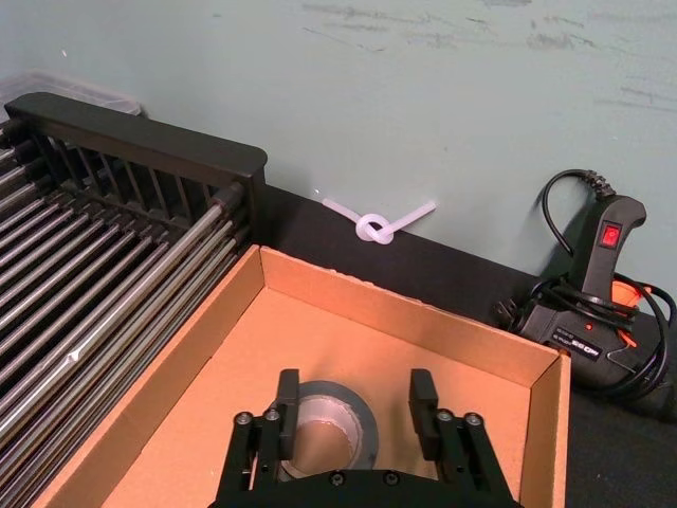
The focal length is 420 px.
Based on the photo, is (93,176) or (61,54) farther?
(61,54)

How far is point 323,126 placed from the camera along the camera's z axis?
321mm

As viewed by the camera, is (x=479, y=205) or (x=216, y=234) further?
(x=479, y=205)

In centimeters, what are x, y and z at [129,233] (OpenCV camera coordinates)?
(-16.5, -2.1, 32.4)

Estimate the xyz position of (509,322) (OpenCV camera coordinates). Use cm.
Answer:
(10.8, 4.0, 26.7)

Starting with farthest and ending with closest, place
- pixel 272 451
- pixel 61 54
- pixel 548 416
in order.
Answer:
pixel 61 54 > pixel 548 416 > pixel 272 451

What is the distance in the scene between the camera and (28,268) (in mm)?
301

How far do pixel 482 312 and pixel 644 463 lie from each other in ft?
0.391

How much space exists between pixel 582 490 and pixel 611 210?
15.1cm

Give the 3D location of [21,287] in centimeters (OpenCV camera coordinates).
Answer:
(-22.1, 1.9, 28.5)

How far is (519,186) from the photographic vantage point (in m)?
0.276

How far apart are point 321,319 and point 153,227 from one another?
155 millimetres

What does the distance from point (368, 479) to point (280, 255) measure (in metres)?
0.176

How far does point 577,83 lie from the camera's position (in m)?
0.222

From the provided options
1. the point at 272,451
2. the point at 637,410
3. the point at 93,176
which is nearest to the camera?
the point at 272,451

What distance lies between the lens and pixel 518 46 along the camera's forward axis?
22.3 cm

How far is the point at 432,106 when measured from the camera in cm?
26.8

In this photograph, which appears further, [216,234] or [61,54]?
[61,54]

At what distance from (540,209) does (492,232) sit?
0.040m

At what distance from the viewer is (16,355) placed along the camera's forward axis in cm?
26.0

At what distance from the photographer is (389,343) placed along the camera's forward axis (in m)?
0.275

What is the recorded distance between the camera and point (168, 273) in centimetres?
22.2

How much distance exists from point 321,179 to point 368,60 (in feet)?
0.372
